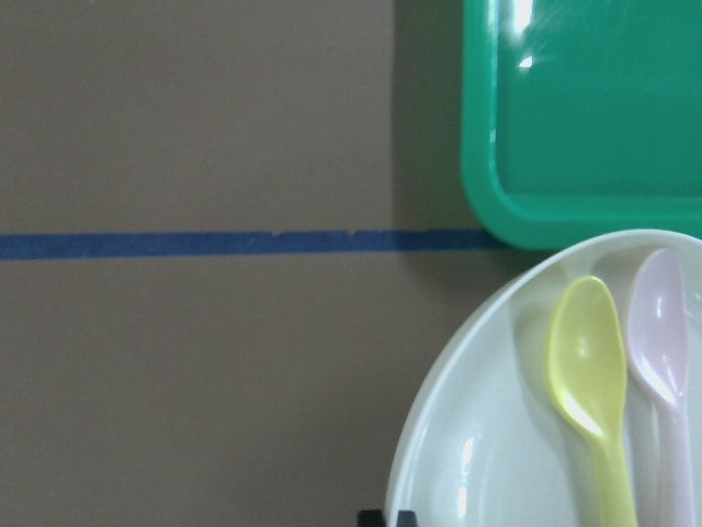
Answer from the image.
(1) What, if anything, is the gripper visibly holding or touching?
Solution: Nothing that can be seen.
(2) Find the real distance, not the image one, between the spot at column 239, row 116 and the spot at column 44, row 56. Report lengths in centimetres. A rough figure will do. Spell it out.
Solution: eight centimetres
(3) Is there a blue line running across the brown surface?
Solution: Yes, a blue line runs across the brown surface.
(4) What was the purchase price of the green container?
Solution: The price of the green container cannot be determined from the photo.
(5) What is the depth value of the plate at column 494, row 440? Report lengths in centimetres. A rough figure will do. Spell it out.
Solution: seventeen centimetres
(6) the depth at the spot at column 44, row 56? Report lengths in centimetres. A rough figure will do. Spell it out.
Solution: nineteen centimetres
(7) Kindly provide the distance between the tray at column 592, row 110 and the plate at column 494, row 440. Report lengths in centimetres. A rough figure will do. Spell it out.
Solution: seventeen centimetres
